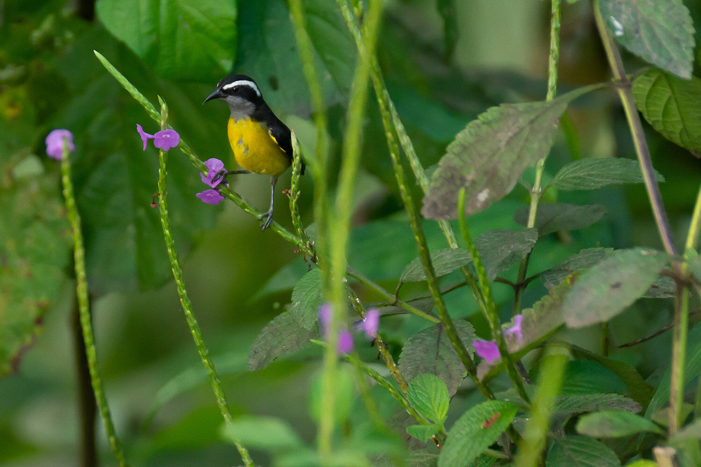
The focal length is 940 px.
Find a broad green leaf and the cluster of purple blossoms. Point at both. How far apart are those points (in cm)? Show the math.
Broad green leaf: at (493, 155), depth ≈ 43.1 cm
Cluster of purple blossoms: at (492, 346), depth ≈ 45.6 cm
Gap in the image plane ≈ 9.1 cm
Depth gap = 45.6 - 43.1 = 2.5 cm
Total distance = √(gap in the image plane² + depth gap²) = √(9.1² + 2.5²) = 9.4 cm
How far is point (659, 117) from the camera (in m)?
0.493
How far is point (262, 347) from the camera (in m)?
0.505
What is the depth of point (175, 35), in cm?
65.9
